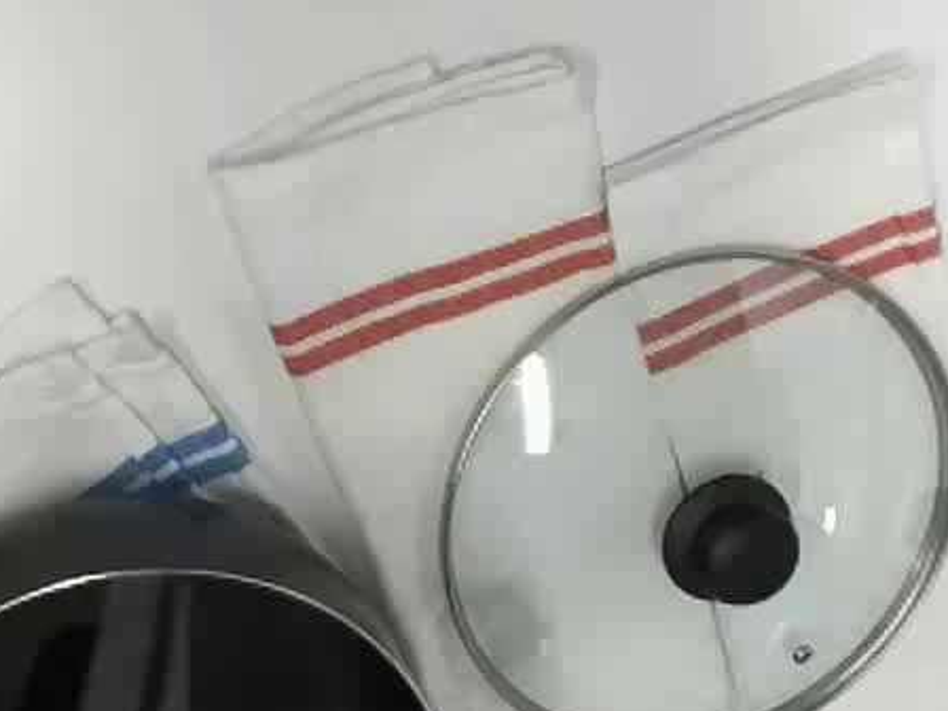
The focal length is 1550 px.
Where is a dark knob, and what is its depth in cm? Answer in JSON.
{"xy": [726, 544], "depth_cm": 67.5}
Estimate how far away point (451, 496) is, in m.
0.689
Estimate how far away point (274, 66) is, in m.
0.617
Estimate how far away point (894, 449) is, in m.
0.722
